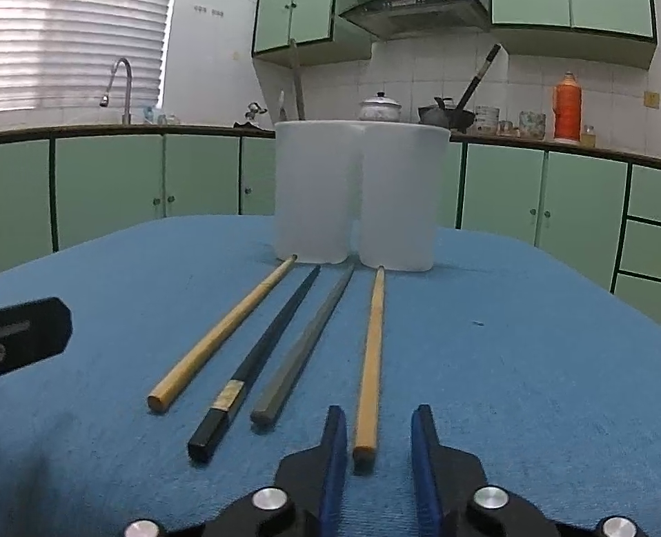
Compute the depth of the spot at pixel [452, 123] in camera coordinates. A rough figure will do.
about 204 cm
The spot at pixel [450, 87] is it farther from camera than the spot at pixel [78, 270]? Return a boolean.
true
Of the two, the spot at pixel [30, 196] and the spot at pixel [525, 388], which is closest to the camera?
the spot at pixel [525, 388]
In this picture, how far from the camera is the spot at pixel [492, 165]? A rough figure will do.
about 173 cm
Please compute the straight-line distance between the spot at pixel [30, 196] and the spot at pixel [450, 87]. A rough figure will do.
about 221 cm
Tell me how far into the scene the spot at pixel [373, 305] sits, measured from the camera. A rough figure will do.
about 25 cm
